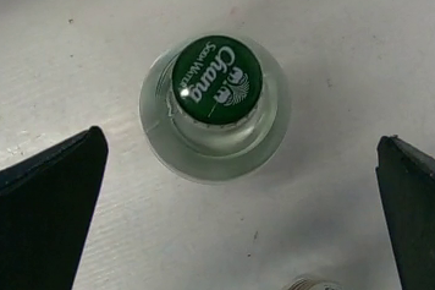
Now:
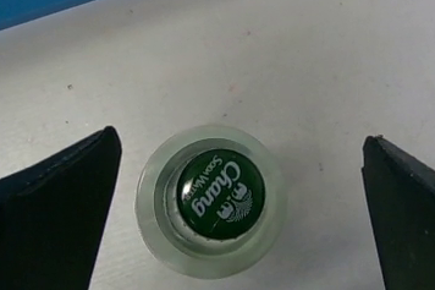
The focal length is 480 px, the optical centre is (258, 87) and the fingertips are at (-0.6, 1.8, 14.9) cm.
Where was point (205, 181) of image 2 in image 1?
[200, 67]
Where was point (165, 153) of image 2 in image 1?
[164, 60]
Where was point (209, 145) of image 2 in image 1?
[203, 37]
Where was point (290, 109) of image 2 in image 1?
[294, 27]
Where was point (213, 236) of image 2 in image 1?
[212, 122]
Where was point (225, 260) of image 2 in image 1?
[232, 160]
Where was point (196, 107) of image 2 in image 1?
[198, 31]
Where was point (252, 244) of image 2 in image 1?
[257, 142]
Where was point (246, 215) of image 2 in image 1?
[243, 99]
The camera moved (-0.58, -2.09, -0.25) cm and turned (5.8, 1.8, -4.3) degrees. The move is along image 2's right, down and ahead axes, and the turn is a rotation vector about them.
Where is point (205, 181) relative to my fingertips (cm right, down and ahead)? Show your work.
Same point in image 1: (200, 67)
Lens distortion: small
Without the rotation = (200, 67) rotated by (-5.8, -1.8, 4.3) degrees = (184, 111)
Disparity in y = 111 − 181 = -70 px
Pixels from centre = 111 − 87 = 24 px
Depth = (focal length × move down − pixels from centre × move ahead) ÷ disparity = (480 × (-2.09) − 24 × (-0.25)) ÷ (-70) = (-1003.2 − (-6)) ÷ (-70) = -997.2 ÷ (-70) = 14.2 cm
Right of the camera = (x − centre x) × depth ÷ focal length = (205 − 258) × 14.2 ÷ 480 = -1.6 cm
Down from the camera = (y − centre y) × depth ÷ focal length = (181 − 87) × 14.2 ÷ 480 = 2.8 cm
Offset = (right, down, depth) − fingertips = (-1.6, 2.8, 14.2) − (-0.6, 1.8, 14.9) = (-1.0, 1.0, -0.7) cm
Is that point where the fingertips would close? yes
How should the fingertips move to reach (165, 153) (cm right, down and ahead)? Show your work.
Same point in image 1: (164, 60)
Lens distortion: small
Without the rotation = (164, 60) rotated by (-5.8, -1.8, 4.3) degrees = (149, 101)
Disparity in y = 101 − 153 = -52 px
Pixels from centre = 101 − 87 = 14 px
Depth = (focal length × move down − pixels from centre × move ahead) ÷ disparity = (480 × (-2.09) − 14 × (-0.25)) ÷ (-52) = (-1003.2 − (-3.5)) ÷ (-52) = -999.7 ÷ (-52) = 19.2 cm
Right of the camera = (x − centre x) × depth ÷ focal length = (165 − 258) × 19.2 ÷ 480 = -3.7 cm
Down from the camera = (y − centre y) × depth ÷ focal length = (153 − 87) × 19.2 ÷ 480 = 2.6 cm
Offset = (right, down, depth) − fingertips = (-3.7, 2.6, 19.2) − (-0.6, 1.8, 14.9) = (-3.1, 0.8, 4.3) cm
Is that point where the fingertips would close? no
